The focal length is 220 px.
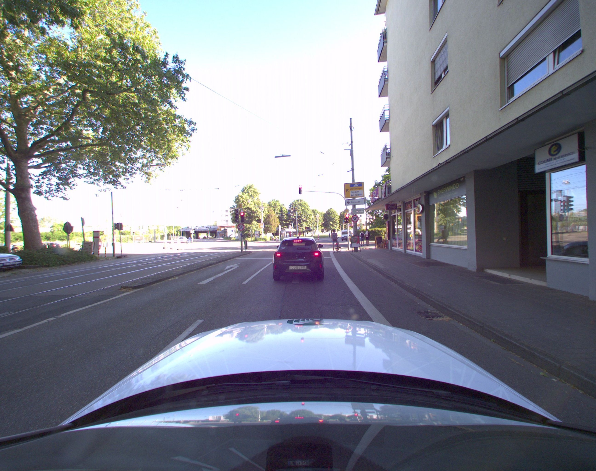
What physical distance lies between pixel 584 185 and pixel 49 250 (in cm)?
2399

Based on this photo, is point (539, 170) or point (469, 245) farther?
point (469, 245)

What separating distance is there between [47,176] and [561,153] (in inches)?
1069

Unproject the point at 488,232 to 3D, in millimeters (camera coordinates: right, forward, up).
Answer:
(5848, 7014, 50)

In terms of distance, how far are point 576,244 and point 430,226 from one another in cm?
615

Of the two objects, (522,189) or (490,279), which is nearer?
(490,279)

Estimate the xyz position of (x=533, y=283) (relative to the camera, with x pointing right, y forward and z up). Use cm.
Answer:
(544, 525, -115)

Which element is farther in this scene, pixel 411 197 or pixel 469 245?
pixel 411 197

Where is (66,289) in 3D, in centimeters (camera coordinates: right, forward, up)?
(-699, 660, -161)

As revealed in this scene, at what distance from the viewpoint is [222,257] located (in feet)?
46.7

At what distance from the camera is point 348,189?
17577 mm

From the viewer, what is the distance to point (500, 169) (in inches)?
274

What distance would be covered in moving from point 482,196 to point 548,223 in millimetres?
2334

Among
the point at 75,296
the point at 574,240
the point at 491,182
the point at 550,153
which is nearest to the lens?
the point at 574,240

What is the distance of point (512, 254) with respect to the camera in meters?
6.93

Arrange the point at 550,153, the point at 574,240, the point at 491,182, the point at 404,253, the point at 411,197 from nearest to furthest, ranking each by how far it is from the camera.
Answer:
the point at 574,240 < the point at 550,153 < the point at 491,182 < the point at 411,197 < the point at 404,253

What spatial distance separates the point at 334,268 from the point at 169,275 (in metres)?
6.42

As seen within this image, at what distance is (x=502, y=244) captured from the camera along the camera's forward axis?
696cm

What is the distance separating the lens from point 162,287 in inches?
261

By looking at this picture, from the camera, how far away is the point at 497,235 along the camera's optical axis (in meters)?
6.98

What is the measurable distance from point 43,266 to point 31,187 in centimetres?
544

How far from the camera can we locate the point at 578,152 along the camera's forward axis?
4174 millimetres

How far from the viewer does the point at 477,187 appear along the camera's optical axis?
23.0ft
